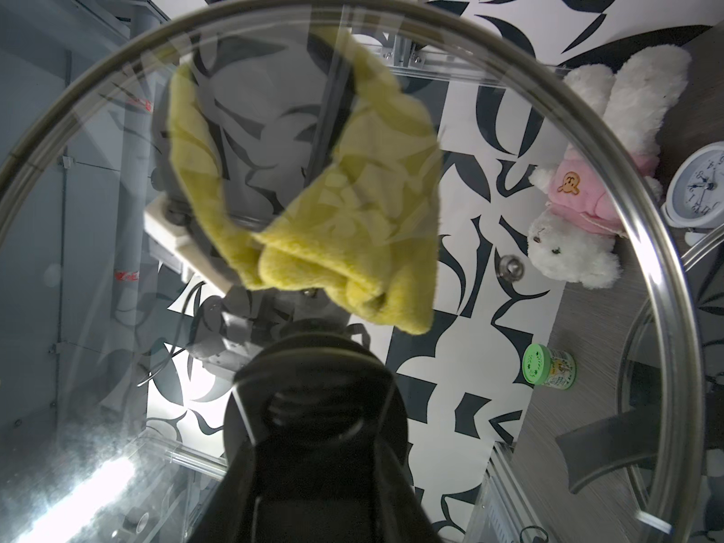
- more distant: the point at column 532, row 370 or the point at column 444, row 485: point at column 444, row 485
- the point at column 412, row 347 observed depth (centimetres): 75.0
- distance from camera to the point at column 520, row 148 (centimetres): 69.4
- depth of the point at column 478, row 400 (centimetres): 74.9
- Euclidean the point at column 520, row 148–the point at column 186, row 442 (centimetres): 109.5
- the point at column 154, row 64 → the point at column 478, row 400 length (centimetres): 80.8
- camera-to-point at column 186, row 442 distance (centimetres): 80.7
- camera-to-point at column 154, row 64 distance (centimetres): 11.1
